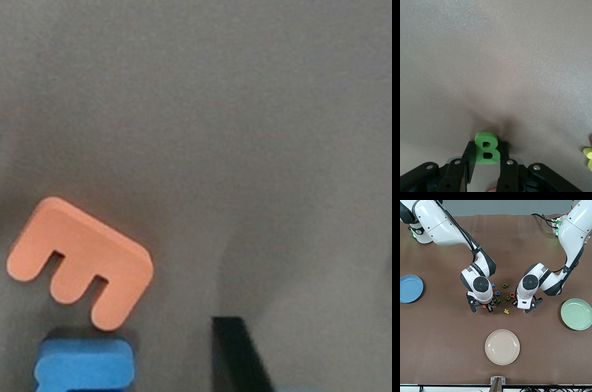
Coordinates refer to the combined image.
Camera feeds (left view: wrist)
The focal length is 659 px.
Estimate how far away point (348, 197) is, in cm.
16.0
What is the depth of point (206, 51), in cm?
15.3
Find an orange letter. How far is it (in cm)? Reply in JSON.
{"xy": [80, 260], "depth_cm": 15.1}
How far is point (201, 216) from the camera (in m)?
0.159
